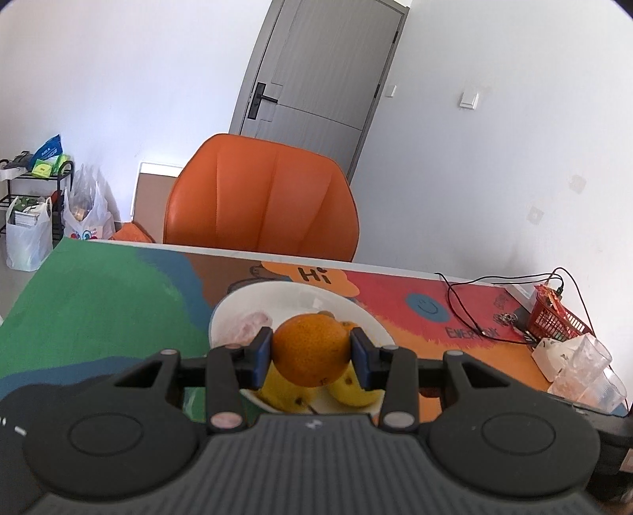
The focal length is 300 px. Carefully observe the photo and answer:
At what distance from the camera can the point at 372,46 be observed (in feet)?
5.020

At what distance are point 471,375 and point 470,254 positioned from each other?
112.0cm

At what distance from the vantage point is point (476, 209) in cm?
102.7

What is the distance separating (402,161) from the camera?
4.882ft

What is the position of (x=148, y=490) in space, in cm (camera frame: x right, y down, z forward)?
(-2.9, 4.0, 3.4)

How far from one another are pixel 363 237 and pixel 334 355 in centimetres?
168.7

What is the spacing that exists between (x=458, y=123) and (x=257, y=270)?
1197 millimetres

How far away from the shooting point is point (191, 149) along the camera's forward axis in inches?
61.48

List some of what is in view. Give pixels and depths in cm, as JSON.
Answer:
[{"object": "round orange fruit", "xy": [311, 349], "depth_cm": 12.4}]

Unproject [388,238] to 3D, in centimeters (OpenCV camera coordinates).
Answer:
(40.9, -14.0, 155.9)

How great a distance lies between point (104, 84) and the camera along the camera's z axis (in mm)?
1145

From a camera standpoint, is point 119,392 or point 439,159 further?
point 439,159

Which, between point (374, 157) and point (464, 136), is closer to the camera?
point (464, 136)

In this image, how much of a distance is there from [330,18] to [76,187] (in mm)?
1814

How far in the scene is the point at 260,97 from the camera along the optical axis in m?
1.532

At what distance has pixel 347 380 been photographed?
233 mm

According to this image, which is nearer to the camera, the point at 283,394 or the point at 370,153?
the point at 283,394

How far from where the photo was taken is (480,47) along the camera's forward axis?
3.058ft
